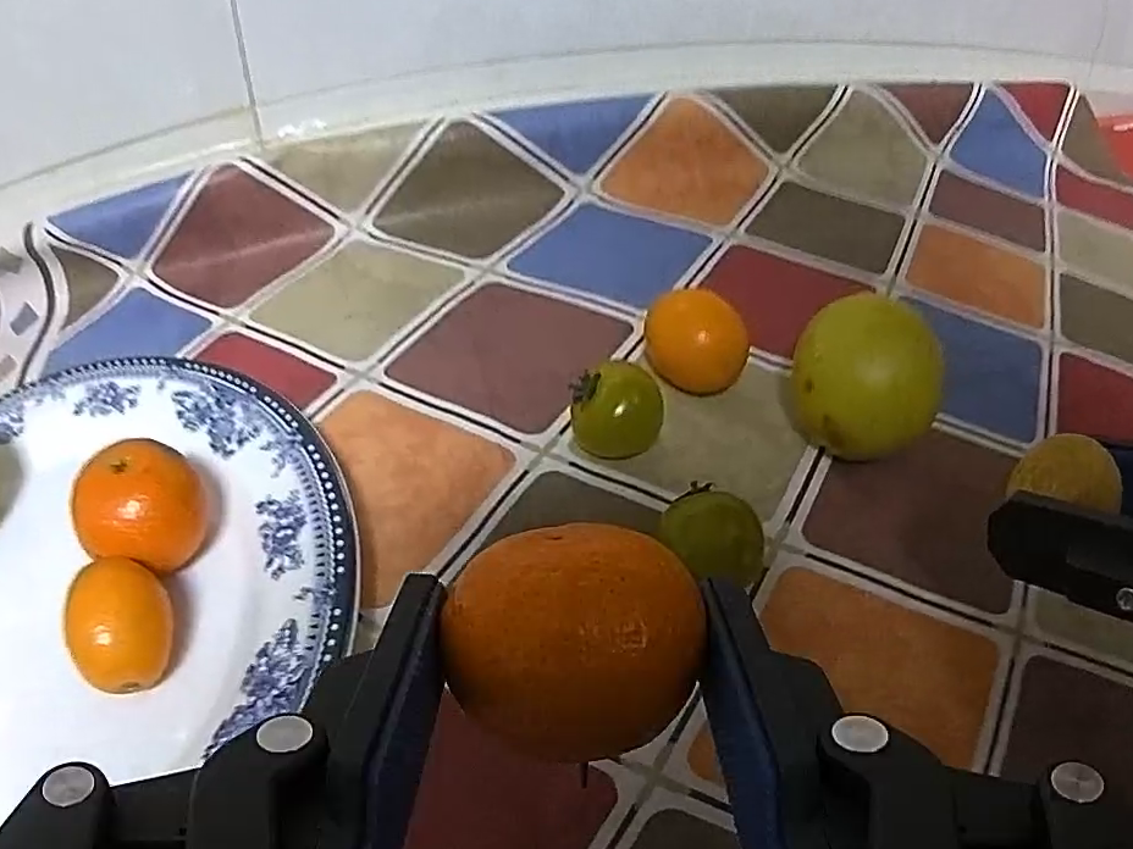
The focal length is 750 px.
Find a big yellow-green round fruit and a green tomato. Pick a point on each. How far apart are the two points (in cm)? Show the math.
Big yellow-green round fruit: at (867, 381), depth: about 20.1 cm
Green tomato: at (615, 403), depth: about 21.7 cm
Gap across the image: about 7.1 cm
Depth gap = 21.7 - 20.1 = 1.6 cm
Distance = sqrt(gap across the image^2 + depth gap^2) = sqrt(7.1^2 + 1.6^2) = 7.3 cm
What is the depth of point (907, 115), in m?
0.376
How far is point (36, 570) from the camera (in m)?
0.190
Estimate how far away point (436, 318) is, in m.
0.283
